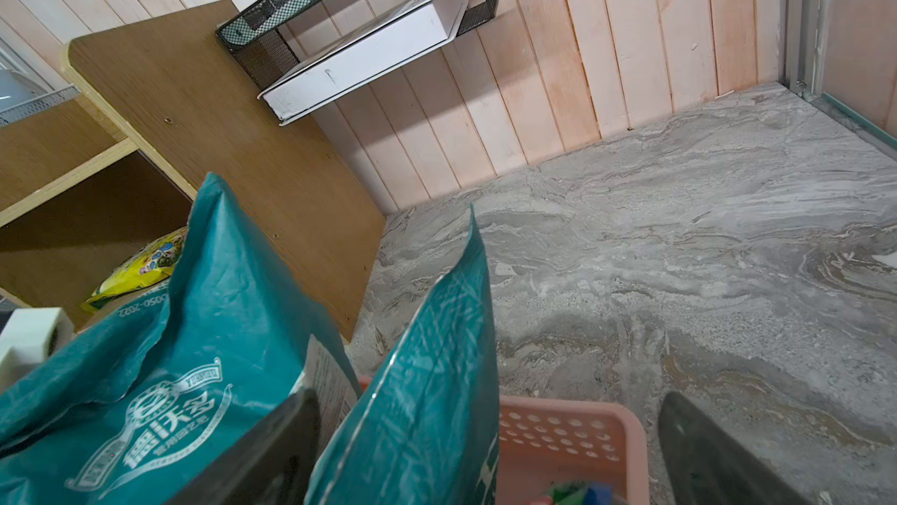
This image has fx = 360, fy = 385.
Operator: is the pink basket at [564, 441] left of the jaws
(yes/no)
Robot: No
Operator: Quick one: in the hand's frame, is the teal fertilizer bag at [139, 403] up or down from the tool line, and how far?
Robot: Down by 0.091 metres
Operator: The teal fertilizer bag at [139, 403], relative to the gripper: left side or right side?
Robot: Left
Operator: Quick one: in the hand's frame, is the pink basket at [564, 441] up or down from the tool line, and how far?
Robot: Down by 0.177 metres
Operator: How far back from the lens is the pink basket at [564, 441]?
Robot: 0.267 metres
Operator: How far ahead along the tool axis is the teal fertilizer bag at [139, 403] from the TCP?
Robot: 0.067 metres
